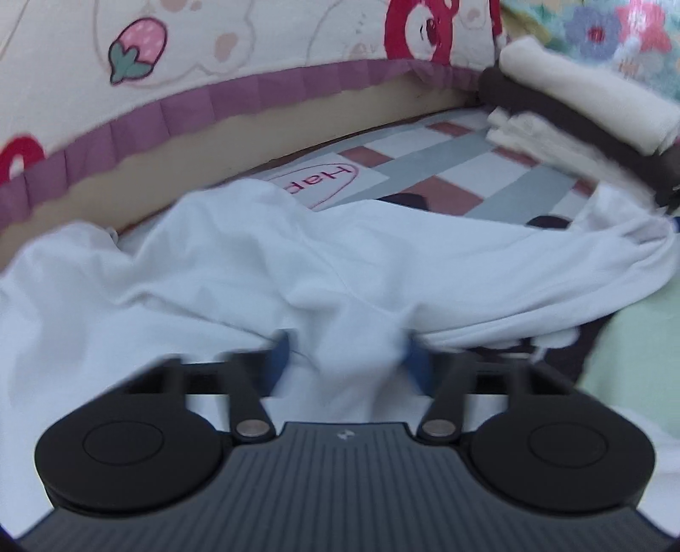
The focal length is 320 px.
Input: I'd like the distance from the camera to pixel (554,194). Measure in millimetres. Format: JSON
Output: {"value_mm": 345}
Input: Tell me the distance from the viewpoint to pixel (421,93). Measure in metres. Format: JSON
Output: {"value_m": 0.486}
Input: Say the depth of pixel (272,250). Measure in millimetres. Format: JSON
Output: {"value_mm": 210}
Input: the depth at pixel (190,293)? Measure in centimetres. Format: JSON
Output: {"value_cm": 19.9}
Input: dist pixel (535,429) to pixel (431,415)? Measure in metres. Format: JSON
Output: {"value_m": 0.025}
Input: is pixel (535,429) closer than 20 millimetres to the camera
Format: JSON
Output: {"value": false}
